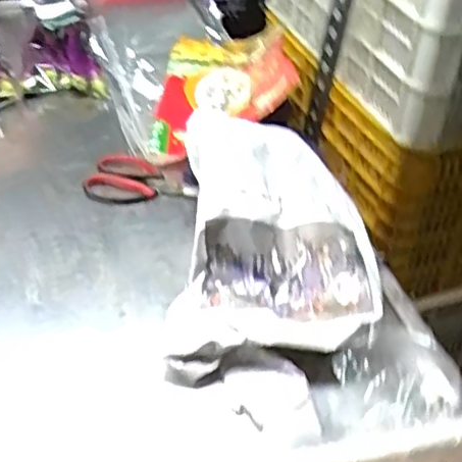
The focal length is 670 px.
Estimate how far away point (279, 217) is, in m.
0.695
